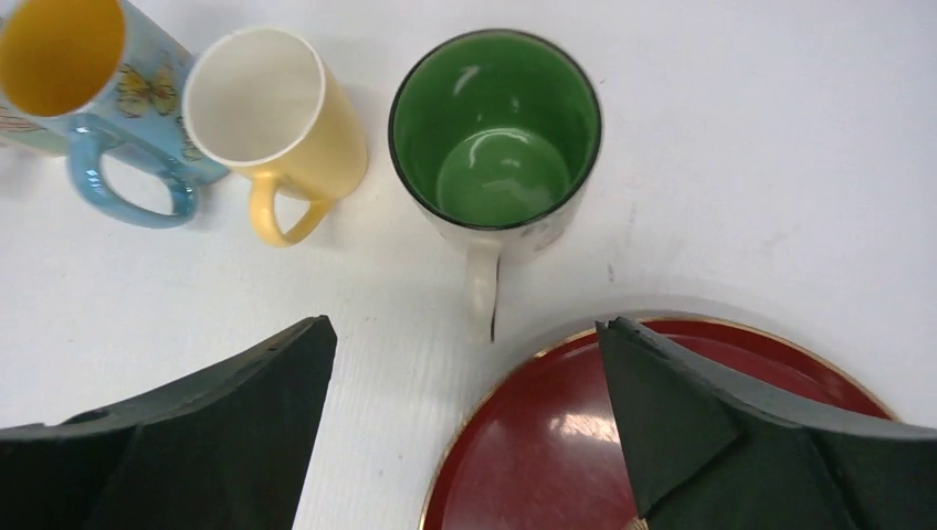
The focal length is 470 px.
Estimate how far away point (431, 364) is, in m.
0.327
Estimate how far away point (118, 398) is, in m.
0.351
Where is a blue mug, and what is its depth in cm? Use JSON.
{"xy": [95, 66], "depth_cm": 28.6}
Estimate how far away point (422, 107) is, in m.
0.274
